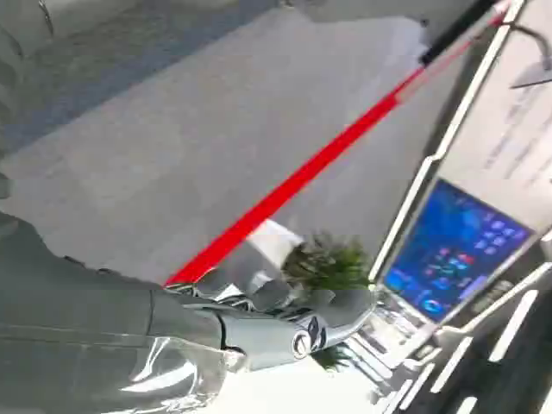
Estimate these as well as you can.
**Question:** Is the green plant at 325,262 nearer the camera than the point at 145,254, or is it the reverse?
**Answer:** The point at 145,254.

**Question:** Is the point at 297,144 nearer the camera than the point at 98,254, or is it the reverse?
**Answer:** The point at 98,254.

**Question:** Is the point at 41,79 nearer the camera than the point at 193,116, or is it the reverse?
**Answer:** The point at 41,79.

